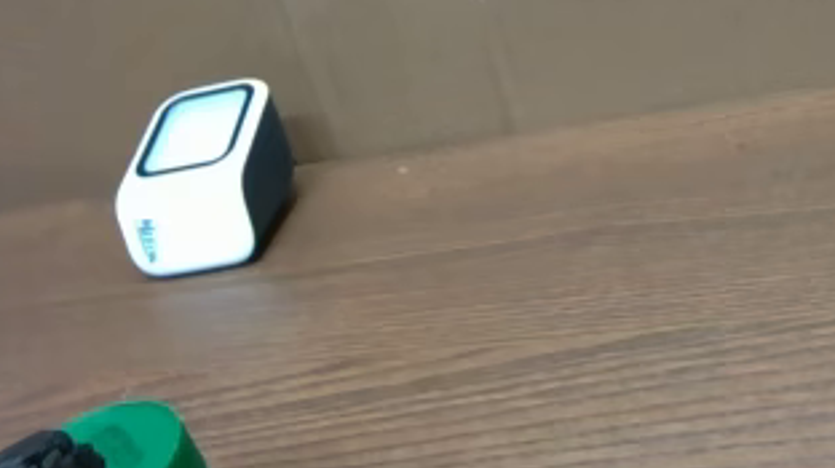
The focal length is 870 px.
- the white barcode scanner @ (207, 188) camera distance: 21.6 inches
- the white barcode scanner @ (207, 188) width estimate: 4.4 inches
